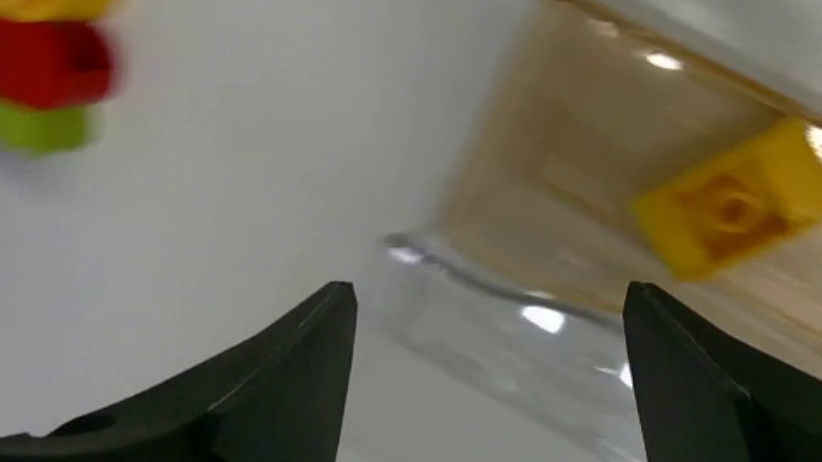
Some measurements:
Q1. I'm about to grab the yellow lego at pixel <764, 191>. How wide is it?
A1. About 0.033 m, judging by the image.

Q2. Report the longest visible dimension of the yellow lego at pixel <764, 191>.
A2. It's 0.057 m long.

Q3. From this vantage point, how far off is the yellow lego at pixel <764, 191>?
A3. 0.209 m.

